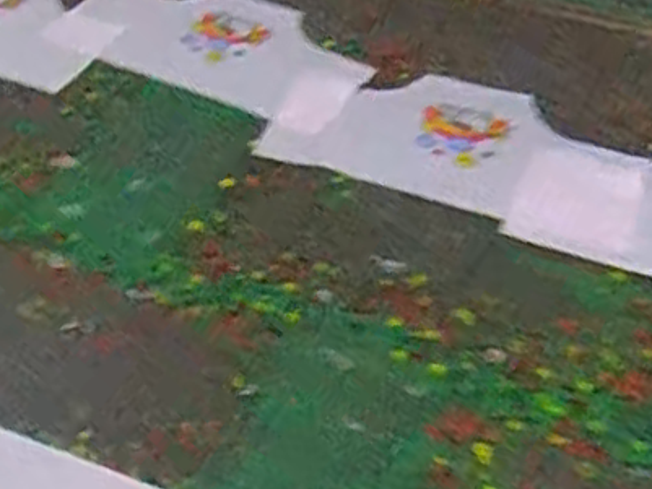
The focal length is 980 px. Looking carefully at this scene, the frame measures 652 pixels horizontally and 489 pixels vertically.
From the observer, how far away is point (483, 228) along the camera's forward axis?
0.79 meters

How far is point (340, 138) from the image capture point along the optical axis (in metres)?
0.87

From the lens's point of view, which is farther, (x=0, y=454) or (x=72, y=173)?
(x=72, y=173)

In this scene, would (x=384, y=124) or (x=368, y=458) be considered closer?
(x=368, y=458)

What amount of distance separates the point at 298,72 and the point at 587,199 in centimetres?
29.7

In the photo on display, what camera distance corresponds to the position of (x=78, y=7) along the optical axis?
1.00 m

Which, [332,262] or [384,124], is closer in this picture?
[332,262]

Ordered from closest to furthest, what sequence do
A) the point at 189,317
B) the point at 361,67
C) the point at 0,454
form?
the point at 0,454, the point at 189,317, the point at 361,67

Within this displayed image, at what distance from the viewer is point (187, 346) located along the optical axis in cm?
70.4

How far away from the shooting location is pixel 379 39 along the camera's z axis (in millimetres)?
977

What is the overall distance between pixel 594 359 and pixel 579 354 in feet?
0.04

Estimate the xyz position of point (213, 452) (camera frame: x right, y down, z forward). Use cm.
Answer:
(-7.5, 13.8, 65.1)

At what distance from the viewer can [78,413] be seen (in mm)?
670

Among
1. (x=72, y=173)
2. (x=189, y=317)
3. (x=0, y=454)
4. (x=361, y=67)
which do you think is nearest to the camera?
(x=0, y=454)

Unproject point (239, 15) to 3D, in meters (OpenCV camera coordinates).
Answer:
(-0.088, -0.234, 0.991)

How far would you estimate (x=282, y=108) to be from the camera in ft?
2.96

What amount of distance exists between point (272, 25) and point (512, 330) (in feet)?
1.40

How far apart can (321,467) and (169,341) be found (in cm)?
14.7

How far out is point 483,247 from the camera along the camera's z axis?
0.78 m

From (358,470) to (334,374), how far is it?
0.244 ft

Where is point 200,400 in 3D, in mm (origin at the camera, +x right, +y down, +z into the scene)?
(-86, 108, 674)

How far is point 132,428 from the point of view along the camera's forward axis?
66.4 centimetres

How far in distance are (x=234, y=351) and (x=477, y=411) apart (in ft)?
0.57
